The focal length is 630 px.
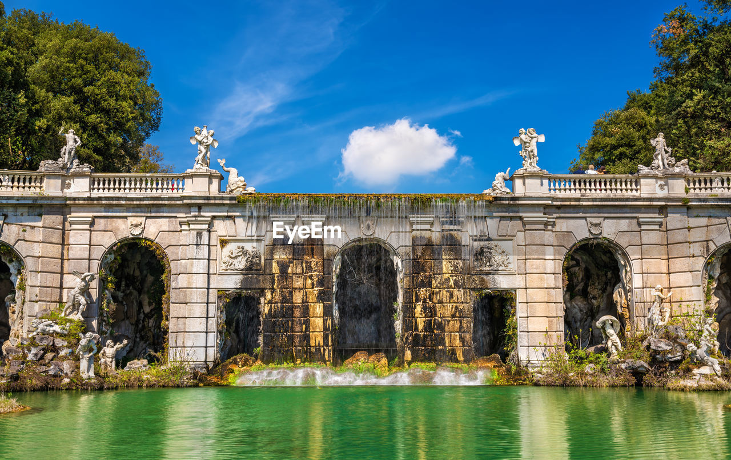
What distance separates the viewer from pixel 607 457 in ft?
34.0

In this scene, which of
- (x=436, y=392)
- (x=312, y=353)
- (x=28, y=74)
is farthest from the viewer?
(x=28, y=74)

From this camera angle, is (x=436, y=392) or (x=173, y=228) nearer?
(x=436, y=392)

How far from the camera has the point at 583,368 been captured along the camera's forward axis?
22328 mm

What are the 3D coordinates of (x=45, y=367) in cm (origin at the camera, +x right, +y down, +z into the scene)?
(-1043, 449, 2059)

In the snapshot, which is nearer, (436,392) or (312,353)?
(436,392)

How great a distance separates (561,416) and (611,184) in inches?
530

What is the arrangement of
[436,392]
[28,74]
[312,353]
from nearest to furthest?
1. [436,392]
2. [312,353]
3. [28,74]

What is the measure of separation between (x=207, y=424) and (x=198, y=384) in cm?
960

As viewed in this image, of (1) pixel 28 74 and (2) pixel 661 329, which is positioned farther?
(1) pixel 28 74

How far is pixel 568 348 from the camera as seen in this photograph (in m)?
24.8

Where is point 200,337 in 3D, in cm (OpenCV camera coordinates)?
(-625, 406, 2384)

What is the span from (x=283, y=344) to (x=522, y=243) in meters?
10.1

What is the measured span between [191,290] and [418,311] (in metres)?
8.72

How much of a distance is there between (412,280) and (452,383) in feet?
13.6

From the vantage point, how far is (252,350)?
27484mm

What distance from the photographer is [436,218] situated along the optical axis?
24844mm

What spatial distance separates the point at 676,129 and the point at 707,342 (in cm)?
1276

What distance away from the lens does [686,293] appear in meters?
24.0

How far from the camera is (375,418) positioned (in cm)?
1447

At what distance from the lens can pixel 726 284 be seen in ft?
85.5

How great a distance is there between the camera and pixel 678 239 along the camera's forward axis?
24.3 metres

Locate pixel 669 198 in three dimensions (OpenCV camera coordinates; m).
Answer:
(11.72, -1.24, 24.36)
